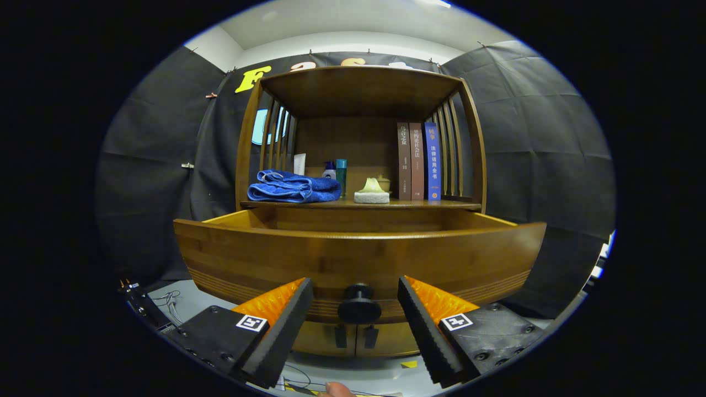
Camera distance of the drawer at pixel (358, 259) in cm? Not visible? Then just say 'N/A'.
15.9 cm
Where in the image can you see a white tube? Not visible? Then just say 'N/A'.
(299, 164)
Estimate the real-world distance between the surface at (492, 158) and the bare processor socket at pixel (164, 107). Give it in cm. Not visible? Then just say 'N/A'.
N/A
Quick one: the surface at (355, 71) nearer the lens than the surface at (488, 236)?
no
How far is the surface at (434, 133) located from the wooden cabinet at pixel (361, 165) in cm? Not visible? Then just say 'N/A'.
30.2 cm
